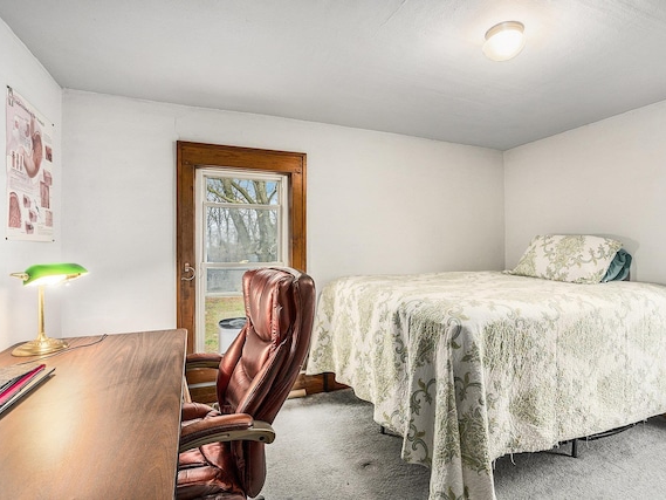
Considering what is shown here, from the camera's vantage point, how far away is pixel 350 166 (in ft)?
11.2

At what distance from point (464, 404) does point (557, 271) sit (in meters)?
1.94

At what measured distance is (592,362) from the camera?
2041 millimetres

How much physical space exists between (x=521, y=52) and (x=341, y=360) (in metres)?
2.33

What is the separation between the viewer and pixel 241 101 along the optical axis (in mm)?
2826

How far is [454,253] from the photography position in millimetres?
3914

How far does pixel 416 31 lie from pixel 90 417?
208cm

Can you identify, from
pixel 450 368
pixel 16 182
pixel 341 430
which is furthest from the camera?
pixel 341 430

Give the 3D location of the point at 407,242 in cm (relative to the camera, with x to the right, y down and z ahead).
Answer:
(75, -7, 367)

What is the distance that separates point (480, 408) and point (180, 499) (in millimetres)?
1183

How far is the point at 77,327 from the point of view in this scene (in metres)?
2.65

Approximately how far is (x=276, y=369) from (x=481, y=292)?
1.51 metres

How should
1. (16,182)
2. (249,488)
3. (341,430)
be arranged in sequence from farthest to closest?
1. (341,430)
2. (16,182)
3. (249,488)

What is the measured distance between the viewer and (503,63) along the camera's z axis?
2201 millimetres

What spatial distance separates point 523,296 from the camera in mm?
2083

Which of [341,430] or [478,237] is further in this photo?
[478,237]

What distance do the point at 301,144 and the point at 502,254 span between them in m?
2.59

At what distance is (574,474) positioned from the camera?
2.01 metres

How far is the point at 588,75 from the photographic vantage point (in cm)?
233

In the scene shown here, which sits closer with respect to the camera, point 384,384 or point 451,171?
point 384,384

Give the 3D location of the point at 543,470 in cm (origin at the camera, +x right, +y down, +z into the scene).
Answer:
(118, 123, 206)

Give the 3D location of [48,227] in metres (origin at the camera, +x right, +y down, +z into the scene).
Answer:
(-1.77, -0.14, 2.35)

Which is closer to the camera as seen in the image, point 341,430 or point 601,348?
point 601,348
